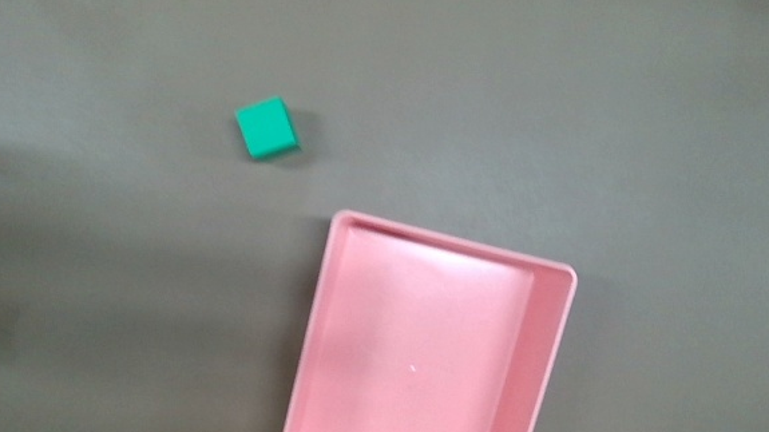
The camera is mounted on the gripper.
**Tell me how far into the scene the green cube sits, measured from the camera.**
52.3 cm.

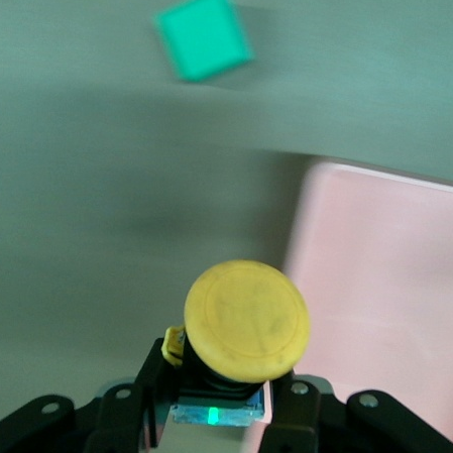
**Tell me how far into the scene the green cube sits, measured from the camera.**
27.0 cm.

